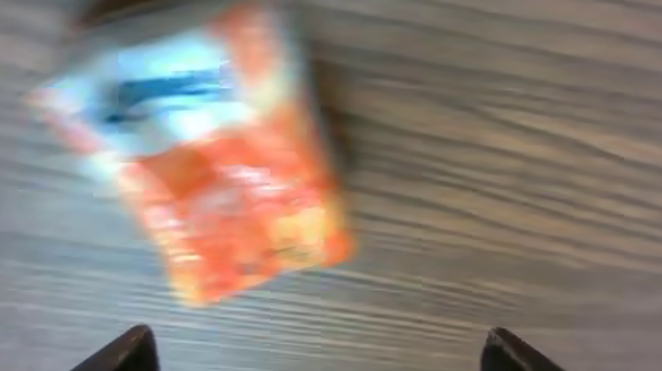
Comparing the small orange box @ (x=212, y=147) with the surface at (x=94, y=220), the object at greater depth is the surface at (x=94, y=220).
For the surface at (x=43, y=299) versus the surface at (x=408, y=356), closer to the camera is the surface at (x=43, y=299).
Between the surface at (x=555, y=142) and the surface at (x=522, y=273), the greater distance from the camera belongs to the surface at (x=522, y=273).
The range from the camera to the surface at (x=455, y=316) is 20.3 cm.
